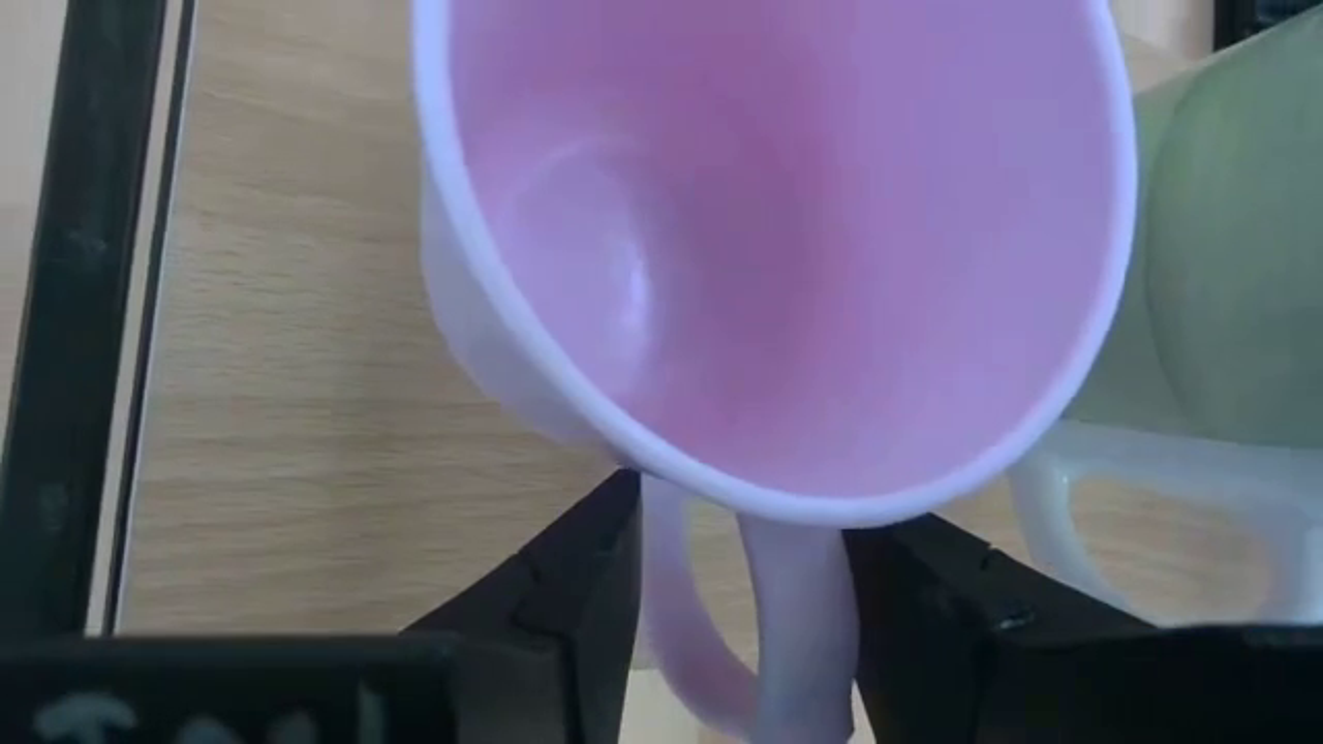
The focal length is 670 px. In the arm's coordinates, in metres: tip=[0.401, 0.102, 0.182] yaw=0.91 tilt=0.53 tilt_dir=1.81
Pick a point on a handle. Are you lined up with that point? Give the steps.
Handle: at (782, 705)
Going straight down, the gripper lands at: (728, 490)
Offset right in the picture ~ -0.002 m
Offset up in the picture ~ -0.027 m
Picture right, in the arm's axes = (cos(yaw), sin(yaw)) = (cos(0.91), sin(0.91)) = (0.614, 0.790)
Picture up, in the arm's axes = (-sin(yaw), cos(yaw)) = (-0.790, 0.614)
Move = offset right * picture right + offset up * picture up = -0.002 * (0.614, 0.790) + (-0.027) * (-0.790, 0.614) = (0.020, -0.018) m
Target = tip + move = (0.401, 0.102) + (0.020, -0.018) = (0.421, 0.084) m
Length of the move = sqrt(0.020**2 + (-0.018)**2) = 0.027 m
Lined up (within 0.02 m)? 0.027 >= 0.02, so no
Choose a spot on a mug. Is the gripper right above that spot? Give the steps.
Mug: at (778, 199)
Going straight down, the gripper lands at: (728, 490)
Offset right in the picture ~ 0.019 m
Offset up in the picture ~ 0.055 m
Picture right, in the arm's axes = (cos(yaw), sin(yaw)) = (cos(0.91), sin(0.91)) = (0.614, 0.790)
Picture up, in the arm's axes = (-sin(yaw), cos(yaw)) = (-0.790, 0.614)
Move = offset right * picture right + offset up * picture up = 0.019 * (0.614, 0.790) + 0.055 * (-0.790, 0.614) = (-0.032, 0.049) m
Target = tip + move = (0.401, 0.102) + (-0.032, 0.049) = (0.369, 0.151) m
Length of the move = sqrt((-0.032)**2 + 0.049**2) = 0.059 m
Lined up (within 0.02 m)? 0.059 >= 0.02, so no
